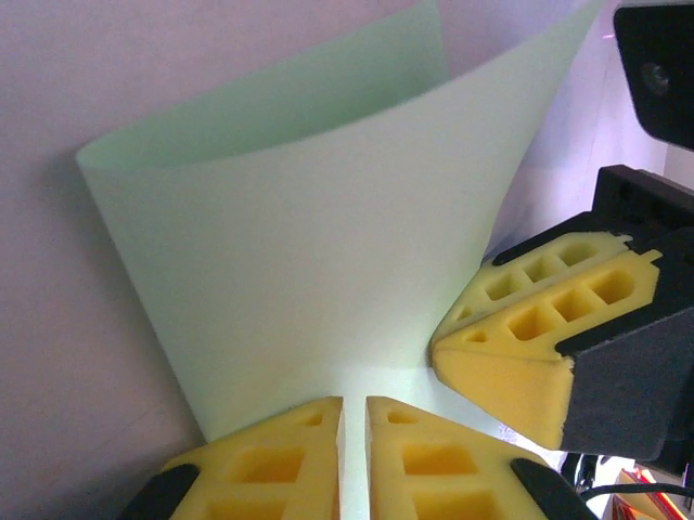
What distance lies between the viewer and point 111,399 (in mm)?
62

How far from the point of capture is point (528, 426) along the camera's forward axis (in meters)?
0.119

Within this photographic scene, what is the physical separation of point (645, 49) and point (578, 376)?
0.093 m

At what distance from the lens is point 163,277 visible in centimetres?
6.5

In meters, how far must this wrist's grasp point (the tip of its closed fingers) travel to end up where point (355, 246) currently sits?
0.038

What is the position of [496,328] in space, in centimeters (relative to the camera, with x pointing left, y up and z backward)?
(-4.2, -2.0, -12.2)

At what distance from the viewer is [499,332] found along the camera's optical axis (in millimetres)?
120

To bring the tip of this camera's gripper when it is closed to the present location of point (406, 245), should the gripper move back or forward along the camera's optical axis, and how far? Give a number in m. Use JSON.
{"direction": "forward", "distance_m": 0.019}

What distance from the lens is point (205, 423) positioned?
0.246 ft

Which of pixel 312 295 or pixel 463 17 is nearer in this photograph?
pixel 312 295

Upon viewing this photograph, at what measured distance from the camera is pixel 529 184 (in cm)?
17.3

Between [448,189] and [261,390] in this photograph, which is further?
[448,189]

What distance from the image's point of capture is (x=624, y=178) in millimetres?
149

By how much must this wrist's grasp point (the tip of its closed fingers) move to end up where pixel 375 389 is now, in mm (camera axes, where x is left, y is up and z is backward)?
(-6, 0, -21)

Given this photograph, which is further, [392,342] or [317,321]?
[392,342]

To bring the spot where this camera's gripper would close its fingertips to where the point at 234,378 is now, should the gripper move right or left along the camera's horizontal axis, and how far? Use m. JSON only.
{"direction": "left", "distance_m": 0.022}

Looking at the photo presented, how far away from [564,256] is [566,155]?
0.089m

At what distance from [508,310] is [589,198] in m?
0.167

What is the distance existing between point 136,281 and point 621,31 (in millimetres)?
146

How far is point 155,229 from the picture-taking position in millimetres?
63

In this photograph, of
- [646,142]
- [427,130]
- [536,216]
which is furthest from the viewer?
[646,142]

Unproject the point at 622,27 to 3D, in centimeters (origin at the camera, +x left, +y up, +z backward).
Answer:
(-8.0, 6.8, -12.3)

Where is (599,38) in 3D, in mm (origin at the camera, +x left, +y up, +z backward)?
(-125, 110, -210)

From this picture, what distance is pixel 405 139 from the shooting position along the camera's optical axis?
102 millimetres

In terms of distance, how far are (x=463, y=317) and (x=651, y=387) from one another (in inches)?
2.02

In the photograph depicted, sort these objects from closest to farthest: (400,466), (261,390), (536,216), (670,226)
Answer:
(400,466)
(261,390)
(670,226)
(536,216)

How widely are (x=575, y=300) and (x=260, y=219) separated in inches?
3.65
